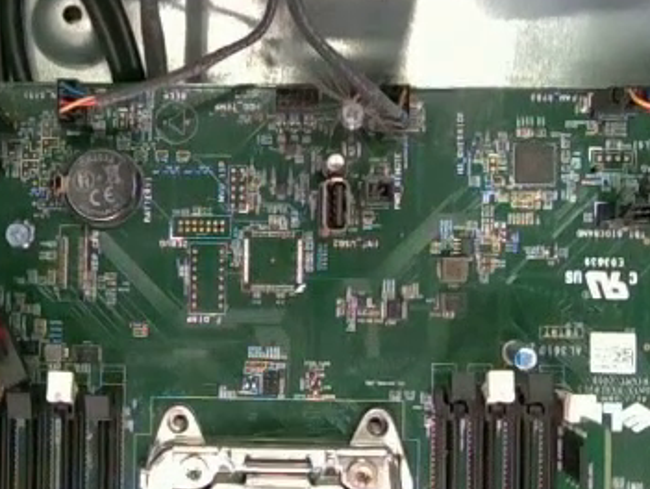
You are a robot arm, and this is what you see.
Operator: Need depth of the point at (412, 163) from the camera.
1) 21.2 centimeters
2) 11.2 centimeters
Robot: 1)
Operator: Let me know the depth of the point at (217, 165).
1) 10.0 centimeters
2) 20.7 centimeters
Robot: 2)
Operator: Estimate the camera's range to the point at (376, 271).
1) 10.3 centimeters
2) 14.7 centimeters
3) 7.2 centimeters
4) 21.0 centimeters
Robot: 4)
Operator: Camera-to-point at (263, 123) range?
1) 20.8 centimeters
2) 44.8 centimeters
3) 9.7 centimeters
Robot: 1)
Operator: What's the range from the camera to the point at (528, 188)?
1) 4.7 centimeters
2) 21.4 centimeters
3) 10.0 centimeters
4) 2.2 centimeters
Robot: 2)
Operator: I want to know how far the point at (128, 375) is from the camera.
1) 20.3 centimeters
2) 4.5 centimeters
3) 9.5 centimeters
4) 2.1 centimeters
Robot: 1)
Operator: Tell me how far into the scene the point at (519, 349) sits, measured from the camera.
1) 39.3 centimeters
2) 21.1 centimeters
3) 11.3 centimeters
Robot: 2)
